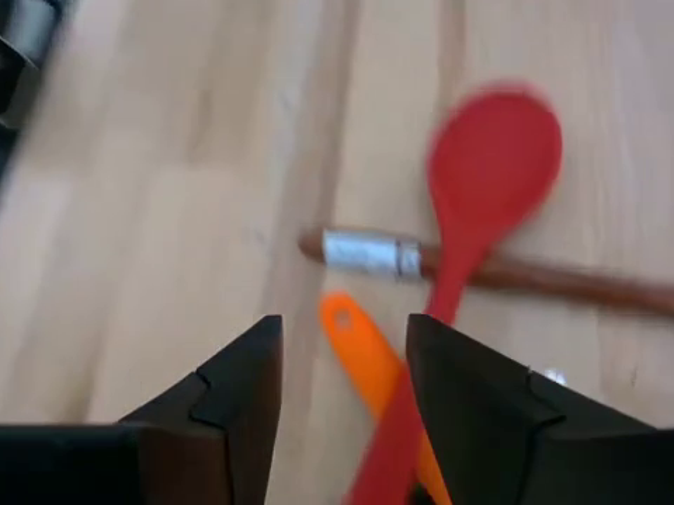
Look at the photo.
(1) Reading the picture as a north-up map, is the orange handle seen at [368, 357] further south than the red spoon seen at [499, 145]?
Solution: Yes
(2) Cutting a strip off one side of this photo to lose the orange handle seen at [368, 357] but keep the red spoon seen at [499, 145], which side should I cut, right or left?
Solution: Left
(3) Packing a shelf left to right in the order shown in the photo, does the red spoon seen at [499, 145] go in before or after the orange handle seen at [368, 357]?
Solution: After
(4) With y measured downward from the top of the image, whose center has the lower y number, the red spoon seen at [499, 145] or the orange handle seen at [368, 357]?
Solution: The red spoon
